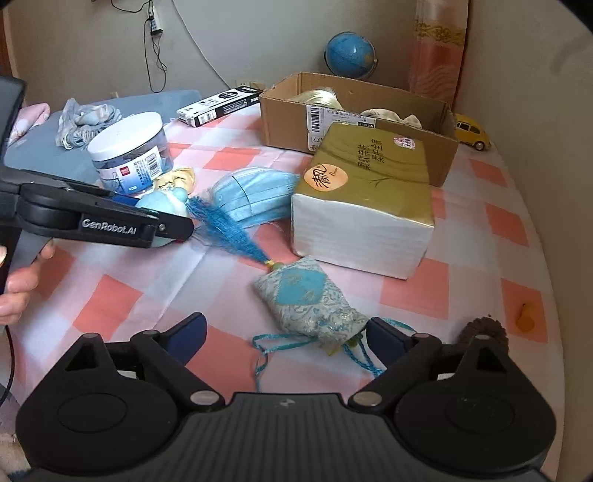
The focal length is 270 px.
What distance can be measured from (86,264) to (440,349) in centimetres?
28.0

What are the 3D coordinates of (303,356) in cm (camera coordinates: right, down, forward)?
(1.0, 6.3, 16.2)

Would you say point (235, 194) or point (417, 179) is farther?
point (235, 194)

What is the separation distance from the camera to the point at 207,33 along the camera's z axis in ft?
3.408

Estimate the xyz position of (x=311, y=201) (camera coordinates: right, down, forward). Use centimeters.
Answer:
(1.5, -3.3, 17.2)

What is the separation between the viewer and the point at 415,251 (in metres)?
0.172

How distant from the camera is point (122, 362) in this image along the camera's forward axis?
71 mm

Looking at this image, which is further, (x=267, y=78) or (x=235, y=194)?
(x=267, y=78)

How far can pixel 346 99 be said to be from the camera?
357 millimetres

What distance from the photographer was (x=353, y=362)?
0.159 metres

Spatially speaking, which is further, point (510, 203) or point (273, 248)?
point (510, 203)

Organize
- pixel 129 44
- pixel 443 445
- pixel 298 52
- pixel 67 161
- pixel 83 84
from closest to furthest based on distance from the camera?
1. pixel 443 445
2. pixel 67 161
3. pixel 298 52
4. pixel 129 44
5. pixel 83 84

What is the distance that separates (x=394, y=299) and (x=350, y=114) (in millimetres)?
189

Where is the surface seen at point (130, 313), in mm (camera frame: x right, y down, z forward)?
(-118, 45, 180)

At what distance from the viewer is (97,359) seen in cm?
6.1

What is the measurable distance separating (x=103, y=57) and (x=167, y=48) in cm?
62.0

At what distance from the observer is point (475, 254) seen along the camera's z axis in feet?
0.693

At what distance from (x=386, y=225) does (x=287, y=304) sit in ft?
0.258

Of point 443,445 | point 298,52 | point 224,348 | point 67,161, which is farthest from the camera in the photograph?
point 298,52

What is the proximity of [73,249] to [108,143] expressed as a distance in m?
0.122

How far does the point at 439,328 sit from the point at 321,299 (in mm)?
95

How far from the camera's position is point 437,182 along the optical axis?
271mm

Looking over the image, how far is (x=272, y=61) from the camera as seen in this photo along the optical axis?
1.102 metres
